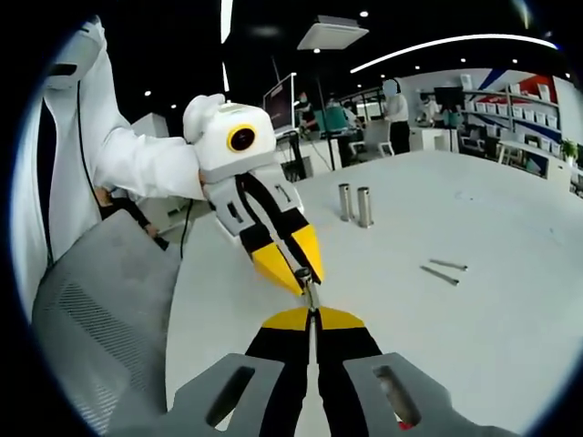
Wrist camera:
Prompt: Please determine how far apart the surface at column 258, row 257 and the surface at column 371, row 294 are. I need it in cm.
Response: About 12.2 centimeters apart.

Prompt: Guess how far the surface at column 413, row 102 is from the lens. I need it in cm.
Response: Estimated at 393.6 centimeters.

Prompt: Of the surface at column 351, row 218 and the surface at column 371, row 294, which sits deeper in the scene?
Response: The farther one is the surface at column 351, row 218.

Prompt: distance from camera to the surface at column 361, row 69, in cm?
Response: Estimated at 392.1 centimeters.

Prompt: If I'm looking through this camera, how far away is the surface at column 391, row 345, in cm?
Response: Its depth is about 12.6 centimeters.

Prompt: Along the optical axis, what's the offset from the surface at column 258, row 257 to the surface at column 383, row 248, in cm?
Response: It's 10.2 centimeters farther away.

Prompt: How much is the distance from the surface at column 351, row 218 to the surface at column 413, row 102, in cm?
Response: It comes to 572.9 centimeters.

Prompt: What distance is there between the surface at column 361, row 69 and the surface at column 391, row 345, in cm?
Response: Roughly 597.6 centimeters.

